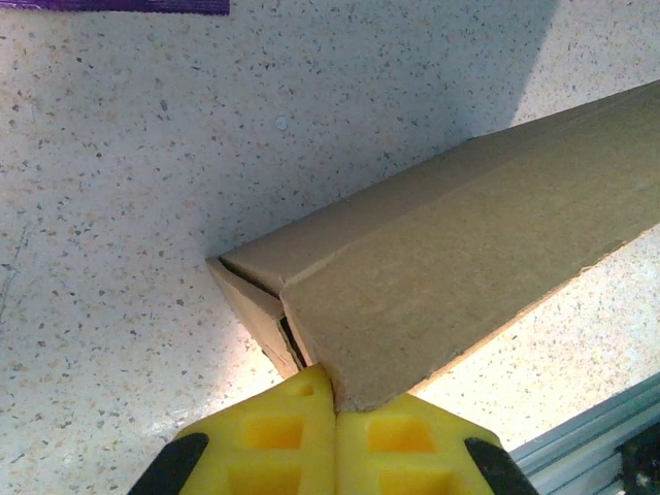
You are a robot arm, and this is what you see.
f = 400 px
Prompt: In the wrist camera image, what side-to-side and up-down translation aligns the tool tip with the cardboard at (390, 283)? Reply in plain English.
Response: 14 millimeters right and 17 millimeters up, then it's aligned.

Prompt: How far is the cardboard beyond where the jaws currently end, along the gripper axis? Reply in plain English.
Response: 22 millimeters.

